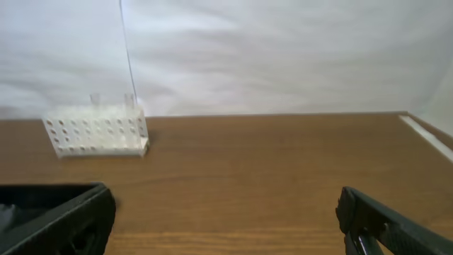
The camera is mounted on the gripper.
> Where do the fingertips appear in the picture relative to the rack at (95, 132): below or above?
below
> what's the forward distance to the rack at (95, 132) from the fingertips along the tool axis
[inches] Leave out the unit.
12.7
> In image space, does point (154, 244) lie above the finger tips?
no
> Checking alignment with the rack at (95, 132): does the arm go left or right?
left
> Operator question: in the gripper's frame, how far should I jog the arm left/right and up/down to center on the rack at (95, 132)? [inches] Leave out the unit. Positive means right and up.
-10.4, -5.8
